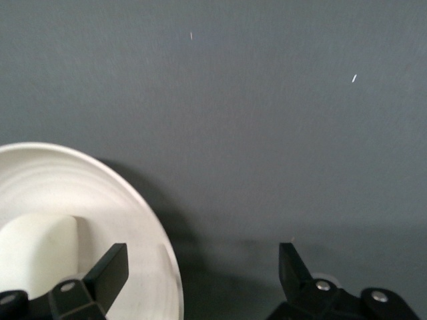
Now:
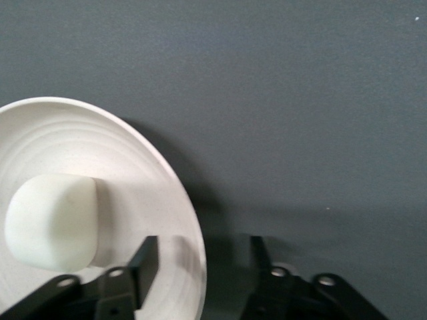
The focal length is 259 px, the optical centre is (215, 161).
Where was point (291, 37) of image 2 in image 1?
[251, 86]
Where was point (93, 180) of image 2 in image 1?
[74, 218]
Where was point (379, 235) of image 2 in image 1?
[338, 259]
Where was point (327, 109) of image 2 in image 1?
[285, 148]
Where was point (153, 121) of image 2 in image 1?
[131, 161]
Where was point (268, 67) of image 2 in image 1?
[233, 112]
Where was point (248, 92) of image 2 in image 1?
[216, 134]
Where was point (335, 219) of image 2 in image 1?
[299, 246]
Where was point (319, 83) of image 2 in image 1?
[277, 126]
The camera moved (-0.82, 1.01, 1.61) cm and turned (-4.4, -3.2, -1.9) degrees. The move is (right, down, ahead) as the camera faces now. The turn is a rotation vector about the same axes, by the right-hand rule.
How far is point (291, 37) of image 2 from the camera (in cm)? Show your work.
In image 1: (251, 86)
Lens distortion: small
Corrected for the turn = (251, 86) rotated by (4.4, 3.2, 1.9) degrees = (270, 65)
Shift in y = 65 - 37 = 28 px
Pixels from centre = 65 - 161 = -96 px
Depth = (focal length × move down - pixels from centre × move ahead) / shift = (259 × 1.01 - (-96) × 1.61) / 28 = (261.59 - (-154.56)) / 28 = 416.15 / 28 = 14.9 cm
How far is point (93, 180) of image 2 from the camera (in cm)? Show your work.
In image 1: (74, 218)
Lens distortion: small
Corrected for the turn = (74, 218) rotated by (4.4, 3.2, 1.9) degrees = (92, 192)
Shift in y = 192 - 180 = 12 px
Pixels from centre = 192 - 161 = 31 px
Depth = (focal length × move down - pixels from centre × move ahead) / shift = (259 × 1.01 - 31 × 1.61) / 12 = (261.59 - 49.91) / 12 = 211.68 / 12 = 17.6 cm
